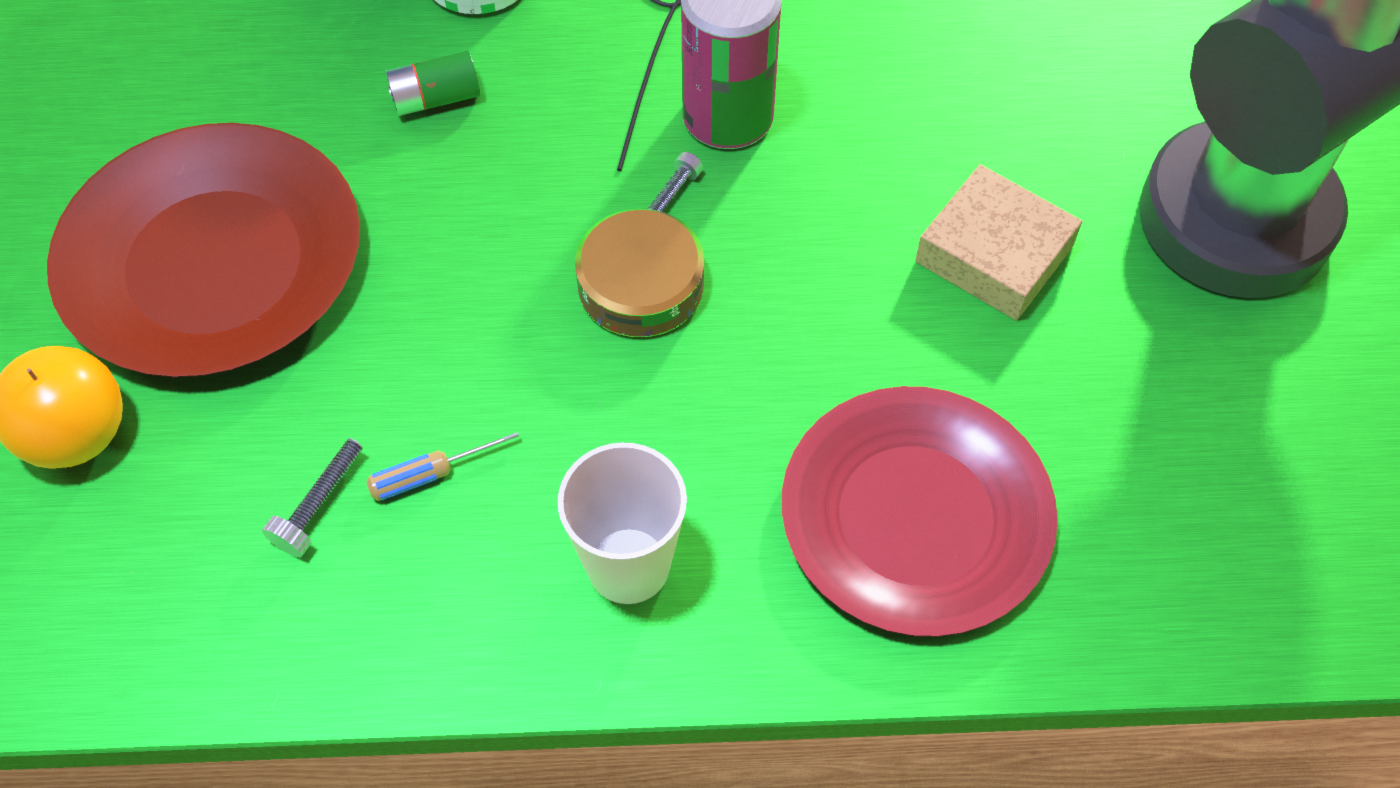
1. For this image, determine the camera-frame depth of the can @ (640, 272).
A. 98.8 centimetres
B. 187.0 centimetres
A. 98.8 centimetres
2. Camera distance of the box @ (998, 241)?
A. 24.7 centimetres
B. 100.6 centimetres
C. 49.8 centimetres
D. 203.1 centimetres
B. 100.6 centimetres
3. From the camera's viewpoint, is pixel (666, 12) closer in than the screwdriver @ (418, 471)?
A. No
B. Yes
A. No
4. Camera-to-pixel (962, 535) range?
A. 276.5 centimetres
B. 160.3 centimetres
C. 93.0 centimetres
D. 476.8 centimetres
C. 93.0 centimetres
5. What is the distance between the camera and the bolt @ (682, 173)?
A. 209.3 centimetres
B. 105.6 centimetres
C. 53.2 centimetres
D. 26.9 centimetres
B. 105.6 centimetres
